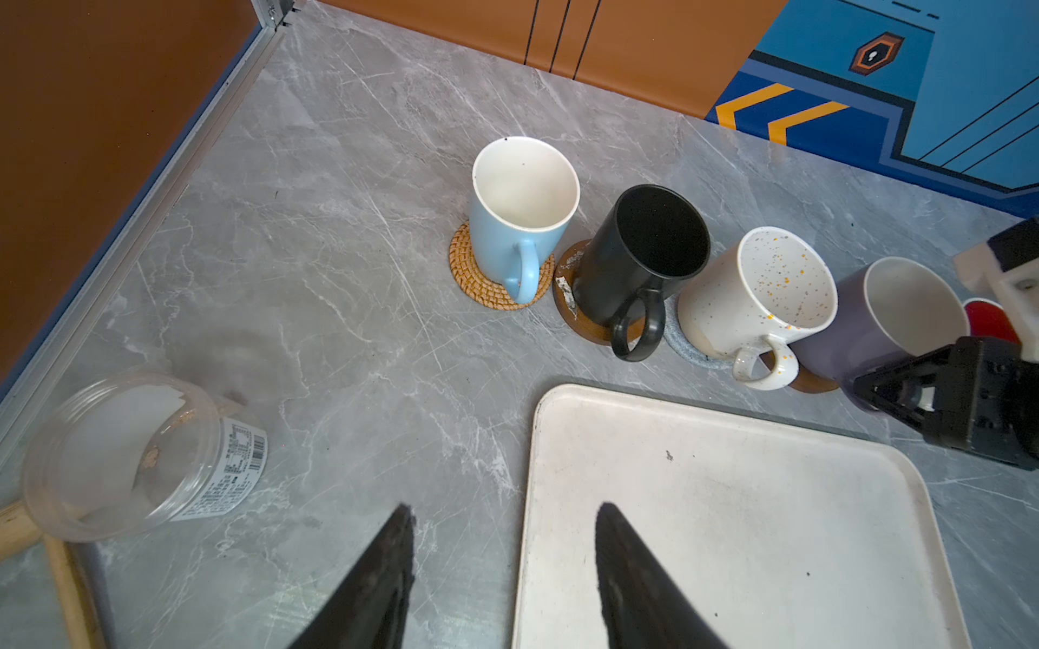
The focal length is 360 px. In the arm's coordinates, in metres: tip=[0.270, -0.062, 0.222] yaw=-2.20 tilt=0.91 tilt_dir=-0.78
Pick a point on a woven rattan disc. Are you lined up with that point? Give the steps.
Woven rattan disc: pixel (477, 282)
Spot straight below the gripper: (452, 507)
Error right in the picture ≈ 0.014 m
Error up in the picture ≈ 0.183 m
Picture right, in the arm's axes = (cos(yaw), sin(yaw)) = (cos(-2.20), sin(-2.20)) = (-0.589, -0.808)
Picture up, in the arm's axes = (-sin(yaw), cos(yaw)) = (0.808, -0.589)
Move = error right × picture right + error up × picture up = 0.014 × (-0.589, -0.808) + 0.183 × (0.808, -0.589) = (0.140, -0.119) m
New position = tip + move = (0.270, -0.062) + (0.140, -0.119) = (0.410, -0.181) m
Distance to move = √(0.140² + (-0.119)²) = 0.184 m
Lined up (within 0.02 m)? 0.184 ≥ 0.02, so no
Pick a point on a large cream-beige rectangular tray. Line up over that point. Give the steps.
Large cream-beige rectangular tray: pixel (731, 507)
Spot straight below the gripper: (452, 507)
Error right in the picture ≈ 0.241 m
Error up in the picture ≈ -0.003 m
Picture right, in the arm's axes = (cos(yaw), sin(yaw)) = (cos(-2.20), sin(-2.20)) = (-0.589, -0.808)
Picture up, in the arm's axes = (-sin(yaw), cos(yaw)) = (0.808, -0.589)
Move = error right × picture right + error up × picture up = 0.241 × (-0.589, -0.808) + (-0.003) × (0.808, -0.589) = (-0.144, -0.193) m
New position = tip + move = (0.270, -0.062) + (-0.144, -0.193) = (0.126, -0.255) m
Distance to move = √((-0.144)² + (-0.193)²) = 0.241 m
Lined up before the move (within 0.02 m)? 0.241 ≥ 0.02, so no
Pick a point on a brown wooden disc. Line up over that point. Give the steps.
Brown wooden disc: pixel (566, 304)
Spot straight below the gripper: (452, 507)
Error right in the picture ≈ 0.100 m
Error up in the picture ≈ 0.165 m
Picture right, in the arm's axes = (cos(yaw), sin(yaw)) = (cos(-2.20), sin(-2.20)) = (-0.589, -0.808)
Picture up, in the arm's axes = (-sin(yaw), cos(yaw)) = (0.808, -0.589)
Move = error right × picture right + error up × picture up = 0.100 × (-0.589, -0.808) + 0.165 × (0.808, -0.589) = (0.074, -0.178) m
New position = tip + move = (0.270, -0.062) + (0.074, -0.178) = (0.344, -0.240) m
Distance to move = √(0.074² + (-0.178)²) = 0.193 m
Lined up before the move (within 0.02 m)? 0.193 ≥ 0.02, so no
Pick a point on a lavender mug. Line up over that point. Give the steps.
Lavender mug: pixel (867, 331)
Spot straight below the gripper: (452, 507)
Error right in the picture ≈ 0.318 m
Error up in the picture ≈ 0.117 m
Picture right, in the arm's axes = (cos(yaw), sin(yaw)) = (cos(-2.20), sin(-2.20)) = (-0.589, -0.808)
Picture up, in the arm's axes = (-sin(yaw), cos(yaw)) = (0.808, -0.589)
Move = error right × picture right + error up × picture up = 0.318 × (-0.589, -0.808) + 0.117 × (0.808, -0.589) = (-0.093, -0.326) m
New position = tip + move = (0.270, -0.062) + (-0.093, -0.326) = (0.177, -0.388) m
Distance to move = √((-0.093)² + (-0.326)²) = 0.339 m
Lined up before the move (within 0.02 m)? 0.339 ≥ 0.02, so no
